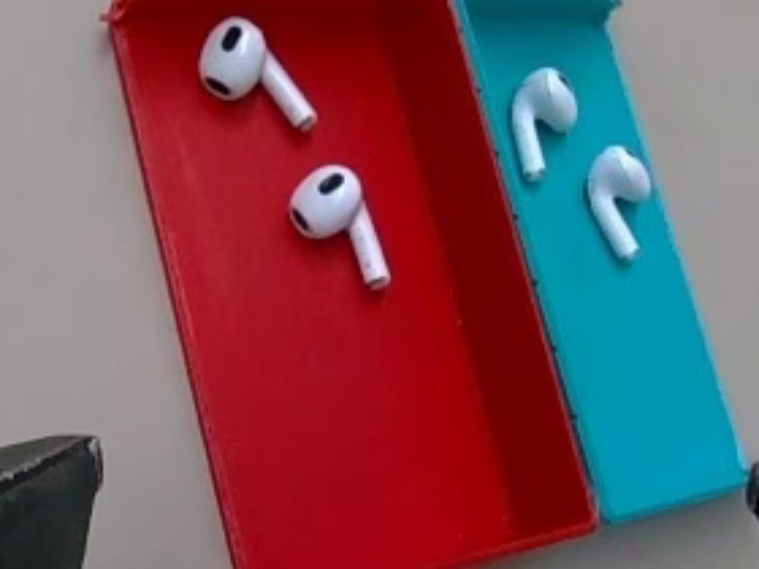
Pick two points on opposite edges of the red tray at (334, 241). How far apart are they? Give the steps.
Physical size: about 7.9 cm
Edge pixels: (168, 283), (505, 199)
Apparent size = sqrt((505 - 168)^2 + (283 - 199)^2) = 347 px
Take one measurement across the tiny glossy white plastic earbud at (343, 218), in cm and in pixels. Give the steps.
Physical size: about 2.6 cm
Edge pixels: (303, 178), (384, 259)
Apparent size = sqrt((384 - 303)^2 + (259 - 178)^2) = 115 px
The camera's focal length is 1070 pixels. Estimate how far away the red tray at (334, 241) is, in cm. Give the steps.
Distance = focal length * physical size / apparent size = 1070 * 7.9 / 347 = 24.4 cm
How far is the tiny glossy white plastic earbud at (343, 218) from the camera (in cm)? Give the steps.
Distance = focal length * physical size / apparent size = 1070 * 2.6 / 115 = 24.2 cm
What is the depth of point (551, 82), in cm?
27.7
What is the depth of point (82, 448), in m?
0.103
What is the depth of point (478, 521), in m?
0.251
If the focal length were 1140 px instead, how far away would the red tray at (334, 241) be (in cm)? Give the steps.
Distance = focal length * physical size / apparent size = 1140 * 7.9 / 347 = 26.0 cm
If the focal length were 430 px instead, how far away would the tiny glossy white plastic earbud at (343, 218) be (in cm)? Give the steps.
Distance = focal length * physical size / apparent size = 430 * 2.6 / 115 = 9.7 cm
